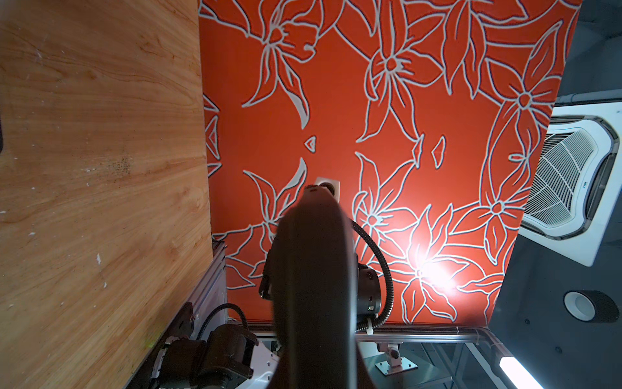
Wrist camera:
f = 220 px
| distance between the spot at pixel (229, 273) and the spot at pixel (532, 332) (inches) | 136.2 |
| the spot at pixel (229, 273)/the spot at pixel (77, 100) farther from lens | spot at pixel (229, 273) |
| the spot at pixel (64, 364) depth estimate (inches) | 8.6 |
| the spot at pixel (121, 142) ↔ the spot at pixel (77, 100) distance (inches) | 2.5 |
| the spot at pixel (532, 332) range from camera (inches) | 96.2 |
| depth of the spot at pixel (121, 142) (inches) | 10.9 |
